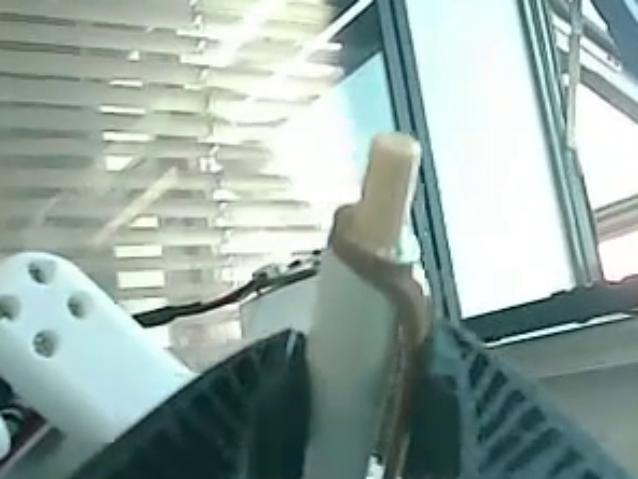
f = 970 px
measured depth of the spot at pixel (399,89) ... 83.0 centimetres
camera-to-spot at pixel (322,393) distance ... 12.3 centimetres
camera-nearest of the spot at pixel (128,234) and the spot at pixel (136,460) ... The spot at pixel (136,460)
